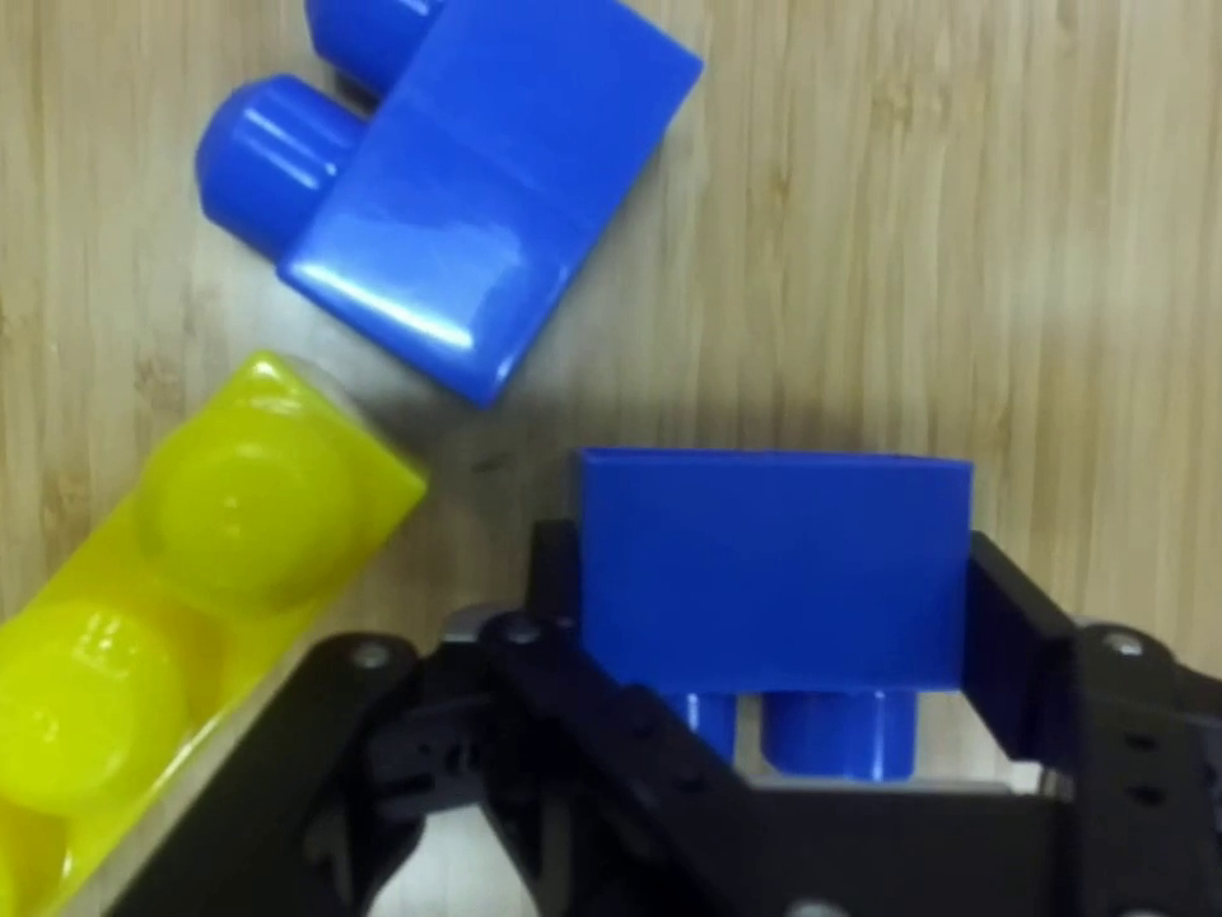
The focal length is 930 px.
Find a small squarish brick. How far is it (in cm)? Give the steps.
Location: (773, 575)
Opposite edges: (580, 609), (964, 621)
Apparent size = √((964 − 580)² + (621 − 609)²) = 384 px
Physical size ≈ 6.0 cm
Distance from the camera = focal length × physical size / apparent size = 930 × 6.0 / 384 = 14.5 cm
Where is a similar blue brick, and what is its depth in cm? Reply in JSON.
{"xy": [471, 192], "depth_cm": 13.7}
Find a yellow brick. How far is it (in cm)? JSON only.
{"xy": [89, 689], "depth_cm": 11.3}
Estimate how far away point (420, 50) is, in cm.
13.4
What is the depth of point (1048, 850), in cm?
8.7
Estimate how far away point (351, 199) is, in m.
0.134
